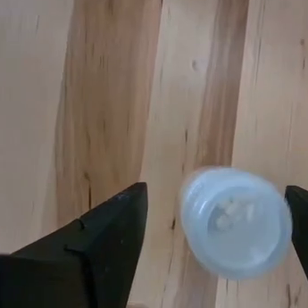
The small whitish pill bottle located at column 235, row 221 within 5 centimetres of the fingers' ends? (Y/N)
Y
